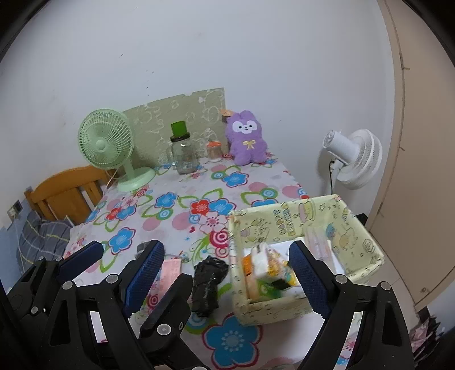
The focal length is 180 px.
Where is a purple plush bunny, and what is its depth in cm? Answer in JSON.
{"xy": [247, 138], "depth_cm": 60.2}
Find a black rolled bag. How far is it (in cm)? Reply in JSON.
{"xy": [208, 283], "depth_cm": 23.9}
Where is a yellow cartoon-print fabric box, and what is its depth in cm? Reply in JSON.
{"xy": [287, 219], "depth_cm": 28.1}
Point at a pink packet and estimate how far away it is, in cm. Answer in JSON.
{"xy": [171, 270], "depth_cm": 29.3}
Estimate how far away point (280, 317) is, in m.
0.174
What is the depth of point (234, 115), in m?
0.642
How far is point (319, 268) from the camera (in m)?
0.079
